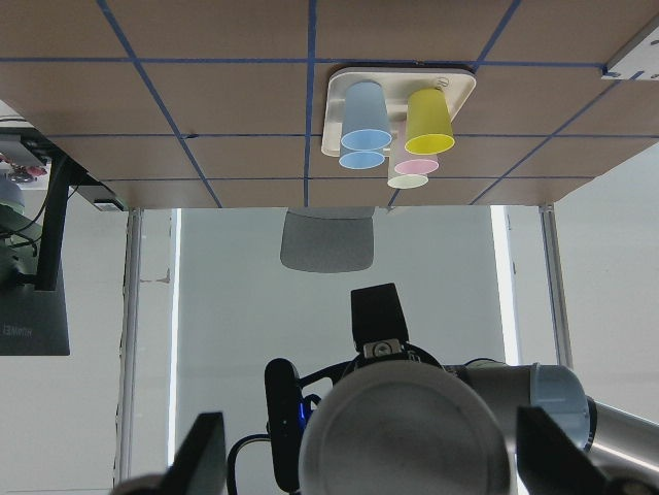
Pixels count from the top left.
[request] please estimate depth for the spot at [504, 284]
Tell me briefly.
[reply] Its depth is about 2.37 m.
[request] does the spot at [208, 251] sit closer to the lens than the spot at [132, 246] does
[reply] no
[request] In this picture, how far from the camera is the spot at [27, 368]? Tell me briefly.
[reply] Somewhere near 2.21 m.
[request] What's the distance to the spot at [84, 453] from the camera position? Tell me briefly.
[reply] I'd say 2.18 m.
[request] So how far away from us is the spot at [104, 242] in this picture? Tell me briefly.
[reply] Roughly 2.32 m.
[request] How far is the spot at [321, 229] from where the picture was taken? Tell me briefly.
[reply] Depth: 2.07 m.
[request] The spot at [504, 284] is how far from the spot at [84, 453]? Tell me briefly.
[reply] Approximately 2.13 m.
